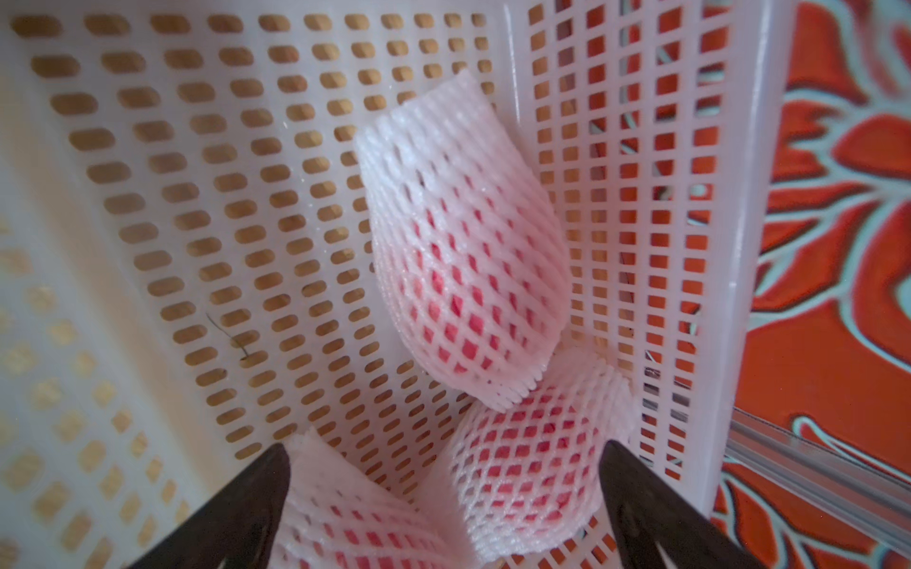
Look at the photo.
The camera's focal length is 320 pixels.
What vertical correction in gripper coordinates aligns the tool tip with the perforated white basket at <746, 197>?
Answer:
5.8 centimetres up
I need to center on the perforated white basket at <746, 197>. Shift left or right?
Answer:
Right
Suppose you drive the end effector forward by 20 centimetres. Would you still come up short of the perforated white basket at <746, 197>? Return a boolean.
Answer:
False
